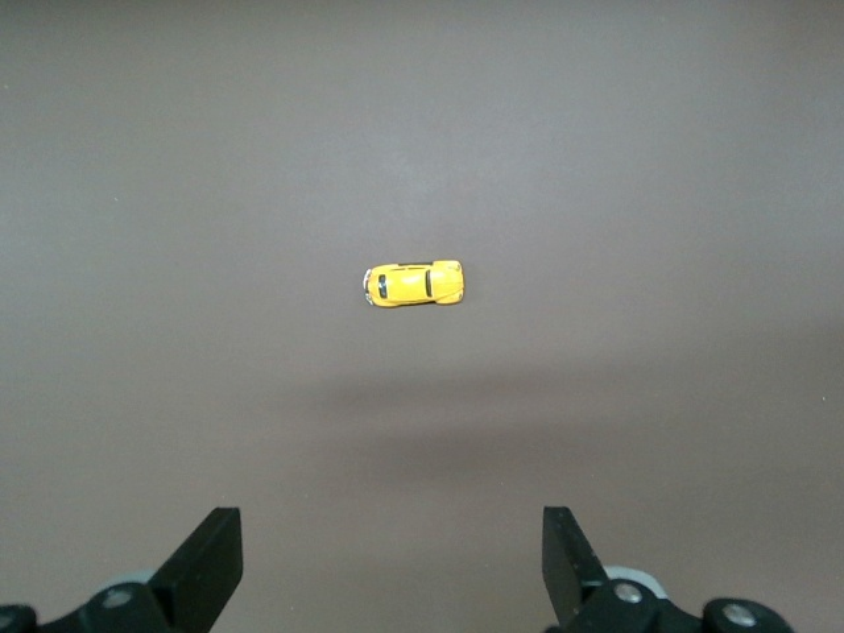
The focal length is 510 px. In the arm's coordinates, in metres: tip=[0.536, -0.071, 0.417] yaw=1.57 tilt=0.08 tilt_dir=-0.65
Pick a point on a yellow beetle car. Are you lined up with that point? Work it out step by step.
Yellow beetle car: at (429, 282)
Spot straight below the gripper: (435, 319)
Gap right in the image ≈ -0.005 m
Gap up in the image ≈ 0.044 m
Image right, in the arm's axes = (cos(yaw), sin(yaw)) = (cos(1.57), sin(1.57)) = (0.001, 1.000)
Image up, in the arm's axes = (-sin(yaw), cos(yaw)) = (-1.000, 0.001)
Move = gap right * image right + gap up * image up = -0.005 * (0.001, 1.000) + 0.044 * (-1.000, 0.001) = (-0.044, -0.005) m
Target = tip + move = (0.536, -0.071) + (-0.044, -0.005) = (0.492, -0.076) m
Distance to move = sqrt((-0.044)^2 + (-0.005)^2) = 0.044 m
Lined up (within 0.02 m)? 0.044 >= 0.02, so no
